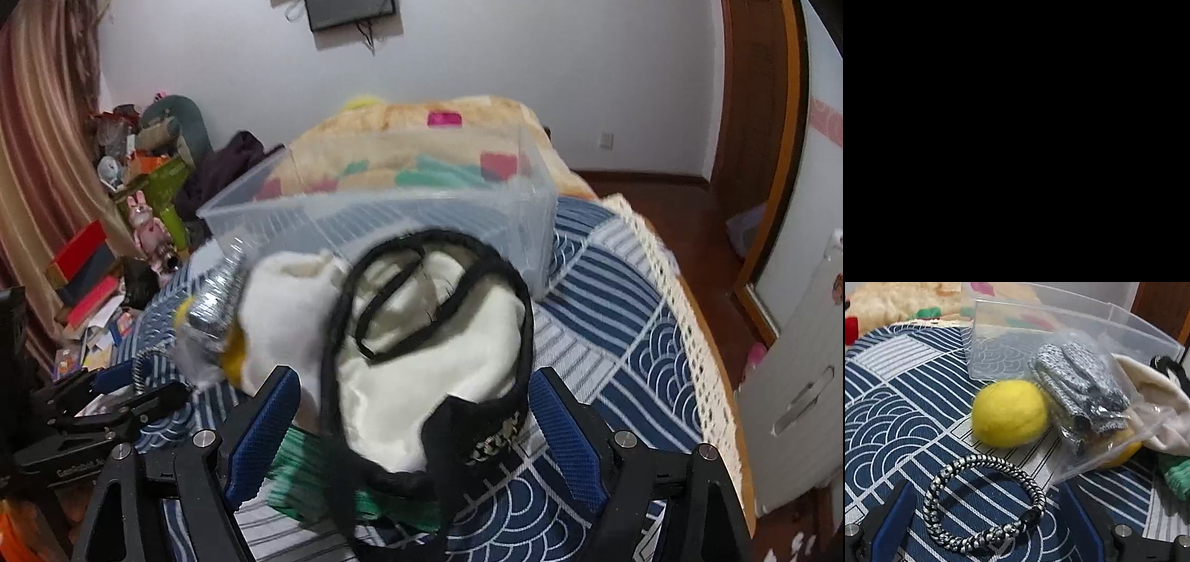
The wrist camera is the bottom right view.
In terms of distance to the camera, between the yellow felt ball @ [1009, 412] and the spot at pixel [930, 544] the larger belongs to the yellow felt ball @ [1009, 412].
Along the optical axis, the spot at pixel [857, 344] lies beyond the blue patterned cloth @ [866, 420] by 0.086 m.
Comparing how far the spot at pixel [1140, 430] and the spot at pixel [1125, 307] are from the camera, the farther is the spot at pixel [1125, 307].
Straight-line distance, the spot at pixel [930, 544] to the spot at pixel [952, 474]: 0.037 m.
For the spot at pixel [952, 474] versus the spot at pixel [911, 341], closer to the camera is the spot at pixel [952, 474].
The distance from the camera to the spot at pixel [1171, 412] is 0.131 m.
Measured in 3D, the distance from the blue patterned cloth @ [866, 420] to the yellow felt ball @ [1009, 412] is 0.100 m.
